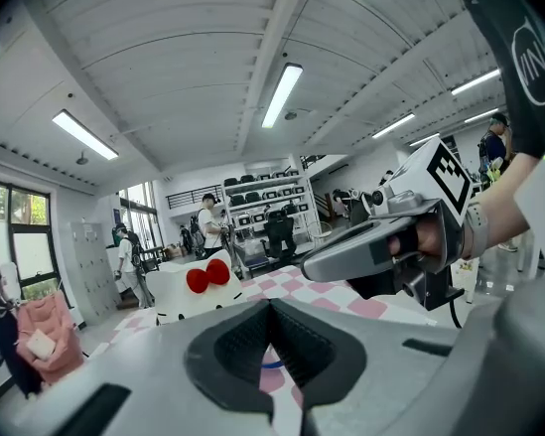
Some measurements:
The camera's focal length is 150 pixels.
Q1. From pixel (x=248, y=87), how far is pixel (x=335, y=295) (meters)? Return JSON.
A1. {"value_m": 2.6}

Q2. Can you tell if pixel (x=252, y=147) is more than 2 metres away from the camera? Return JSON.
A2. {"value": true}

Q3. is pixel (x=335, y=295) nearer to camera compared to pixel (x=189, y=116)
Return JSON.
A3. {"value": true}

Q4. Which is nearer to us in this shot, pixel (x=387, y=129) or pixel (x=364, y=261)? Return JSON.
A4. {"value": "pixel (x=364, y=261)"}

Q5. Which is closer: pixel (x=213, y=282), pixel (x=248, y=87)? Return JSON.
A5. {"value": "pixel (x=213, y=282)"}

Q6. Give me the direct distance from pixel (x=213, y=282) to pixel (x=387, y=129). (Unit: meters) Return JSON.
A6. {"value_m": 4.6}

